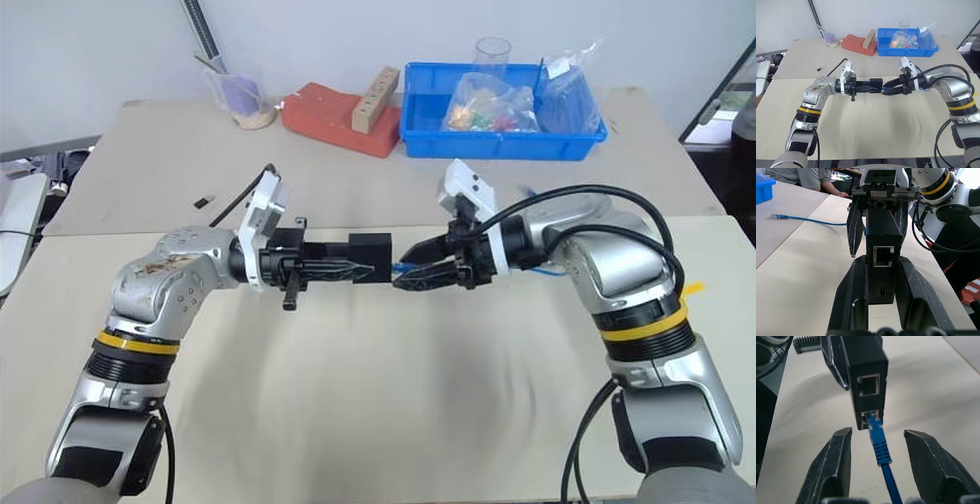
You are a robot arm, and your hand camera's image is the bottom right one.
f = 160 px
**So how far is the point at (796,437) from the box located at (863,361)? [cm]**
That's roughly 23.8 cm.

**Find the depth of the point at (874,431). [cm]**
Roughly 9.4 cm from the viewpoint.

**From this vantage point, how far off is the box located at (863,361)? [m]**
0.071 m.

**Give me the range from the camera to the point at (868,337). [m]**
Maybe 0.079 m.

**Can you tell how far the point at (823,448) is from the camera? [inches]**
Looks like 2.8 in.

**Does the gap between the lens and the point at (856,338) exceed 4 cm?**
Yep

